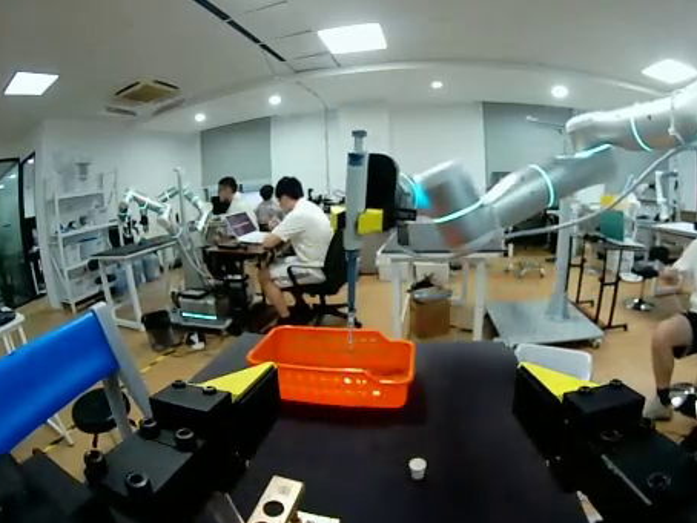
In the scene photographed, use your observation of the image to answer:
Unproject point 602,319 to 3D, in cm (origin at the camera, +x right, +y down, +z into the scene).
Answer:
(211.5, 53.0, 211.1)

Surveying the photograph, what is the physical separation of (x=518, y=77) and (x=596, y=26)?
1.601 meters

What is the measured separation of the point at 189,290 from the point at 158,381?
39.21 inches

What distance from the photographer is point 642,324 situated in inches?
74.46

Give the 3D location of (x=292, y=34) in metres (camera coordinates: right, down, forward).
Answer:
(-0.602, -2.096, 2.481)

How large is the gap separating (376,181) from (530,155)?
5.408m

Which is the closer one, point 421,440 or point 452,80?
point 421,440

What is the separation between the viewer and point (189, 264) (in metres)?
2.804

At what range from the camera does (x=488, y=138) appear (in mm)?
4741

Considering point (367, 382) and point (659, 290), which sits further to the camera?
point (659, 290)

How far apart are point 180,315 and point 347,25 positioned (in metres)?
3.015

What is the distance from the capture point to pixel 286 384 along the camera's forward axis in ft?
1.795

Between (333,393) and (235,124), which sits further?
(235,124)

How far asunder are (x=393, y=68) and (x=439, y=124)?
182.8cm

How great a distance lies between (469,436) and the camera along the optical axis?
42.7 cm

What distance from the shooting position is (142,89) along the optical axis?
9.817 feet

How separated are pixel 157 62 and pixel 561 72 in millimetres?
4573

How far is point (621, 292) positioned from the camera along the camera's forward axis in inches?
104.30

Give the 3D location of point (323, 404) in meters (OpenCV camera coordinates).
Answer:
(-0.051, 0.256, 0.547)

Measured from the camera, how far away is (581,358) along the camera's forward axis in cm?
130.8

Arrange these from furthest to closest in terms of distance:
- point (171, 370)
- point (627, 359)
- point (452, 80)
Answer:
point (452, 80) → point (171, 370) → point (627, 359)

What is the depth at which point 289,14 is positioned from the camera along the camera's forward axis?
209.4 centimetres

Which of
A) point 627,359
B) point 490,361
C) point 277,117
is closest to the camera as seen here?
point 490,361
